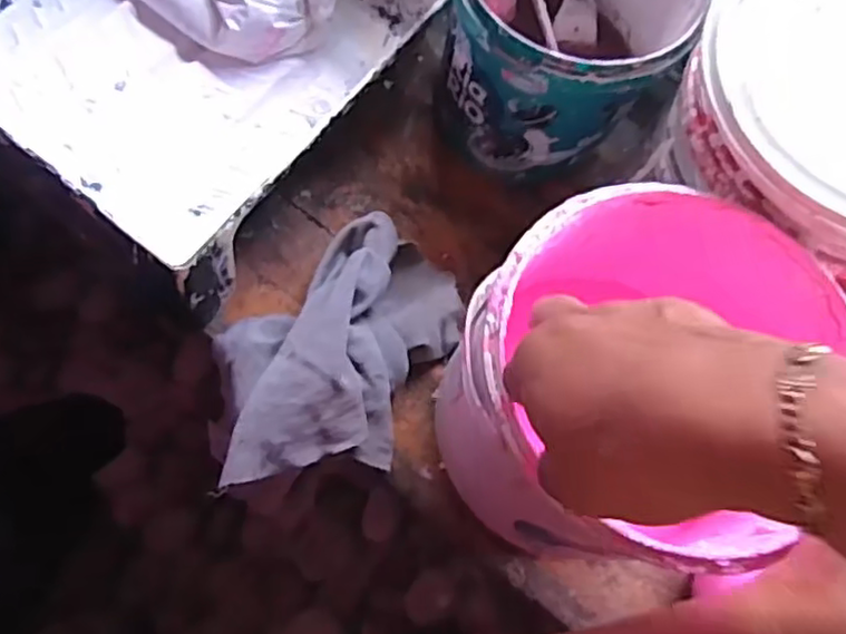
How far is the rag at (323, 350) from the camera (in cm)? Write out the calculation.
Edges: (378, 211), (378, 470)
Actual span ≈ 17.5 cm
Span in pixels = 470 - 211 = 259 px
Focal length ≈ 740 px
Depth = focal length * actual span / span in pixels = 740 * 17.5 / 259 = 50.0 cm
